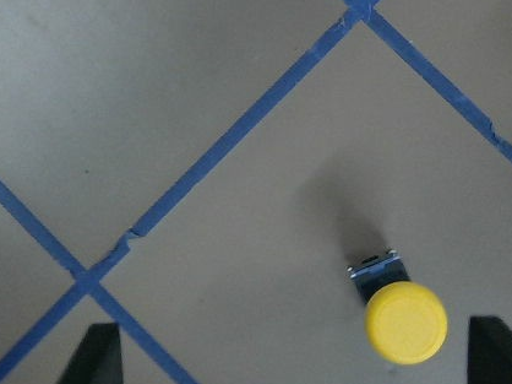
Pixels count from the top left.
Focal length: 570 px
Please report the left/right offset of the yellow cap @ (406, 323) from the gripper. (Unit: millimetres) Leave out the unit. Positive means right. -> 61
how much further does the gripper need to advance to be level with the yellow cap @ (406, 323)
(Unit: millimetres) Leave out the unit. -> 103
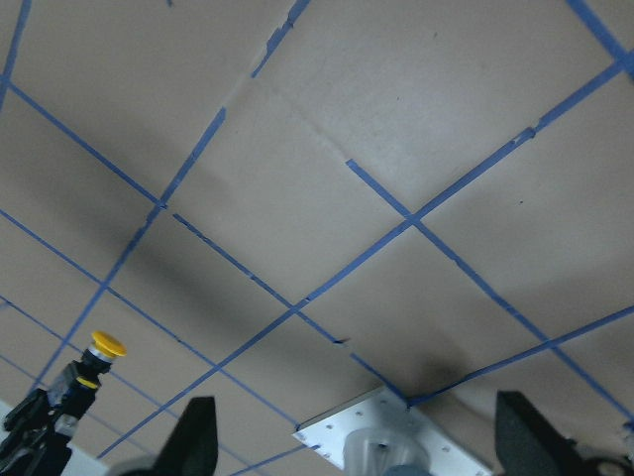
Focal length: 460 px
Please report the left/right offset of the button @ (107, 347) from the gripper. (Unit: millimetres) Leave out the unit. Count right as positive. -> -247
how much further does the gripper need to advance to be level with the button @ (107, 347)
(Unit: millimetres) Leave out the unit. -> 340
